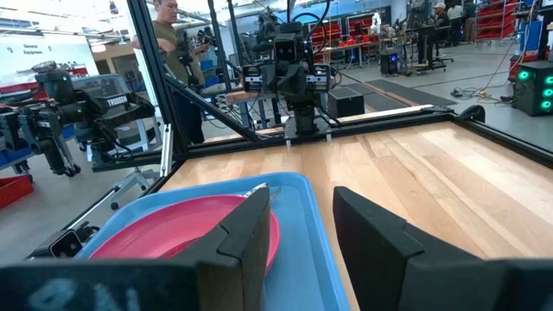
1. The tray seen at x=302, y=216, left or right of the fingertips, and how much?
It's 3.1 centimetres right.
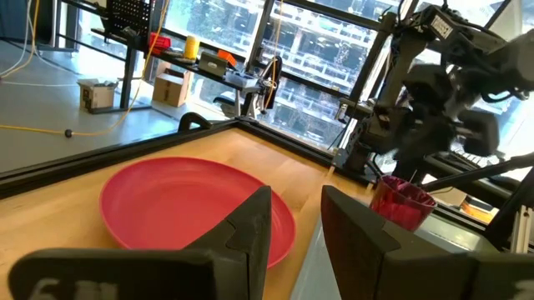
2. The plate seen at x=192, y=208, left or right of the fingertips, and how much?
It's 11.9 centimetres left.
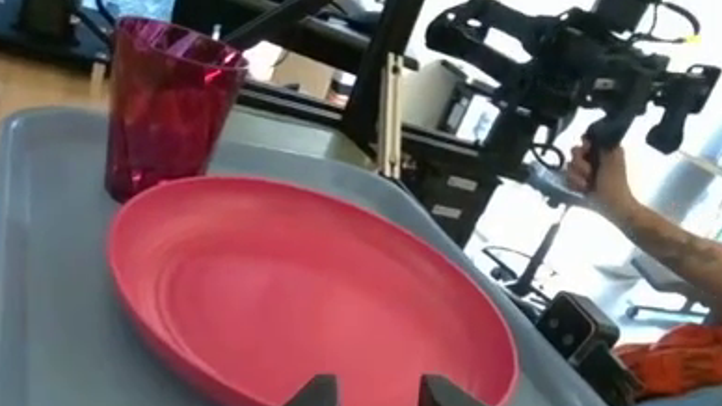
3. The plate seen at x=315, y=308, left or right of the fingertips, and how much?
It's 1.4 centimetres left.
